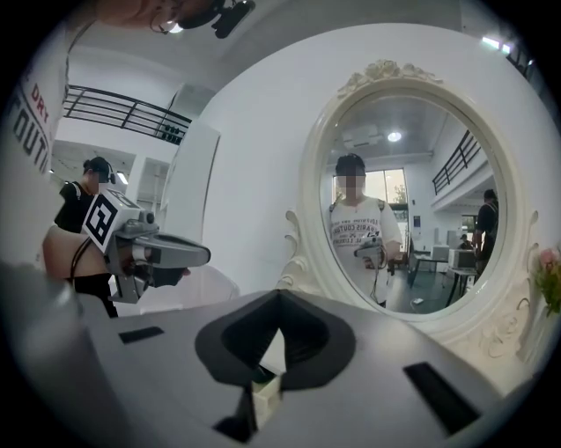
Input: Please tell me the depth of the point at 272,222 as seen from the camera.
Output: 443 millimetres.
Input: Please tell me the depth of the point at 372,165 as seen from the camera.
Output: 270 millimetres.
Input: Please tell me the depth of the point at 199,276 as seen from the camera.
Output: 718 millimetres.
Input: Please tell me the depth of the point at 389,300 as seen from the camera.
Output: 209 millimetres.
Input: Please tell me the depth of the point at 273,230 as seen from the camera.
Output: 438 millimetres.
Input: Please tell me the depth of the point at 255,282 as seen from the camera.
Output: 464 millimetres.
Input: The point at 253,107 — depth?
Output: 637 millimetres.
